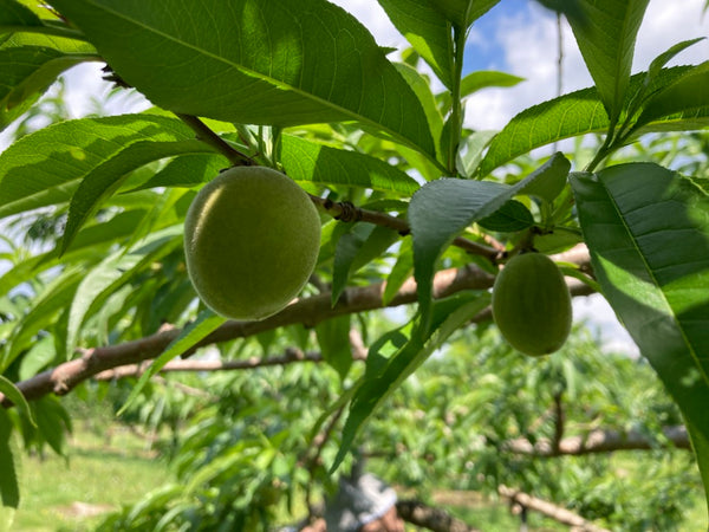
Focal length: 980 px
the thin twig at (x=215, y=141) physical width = 0.3 centimeters
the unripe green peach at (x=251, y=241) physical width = 3.5 centimeters
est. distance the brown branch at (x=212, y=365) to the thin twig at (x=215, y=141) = 31.9 centimeters
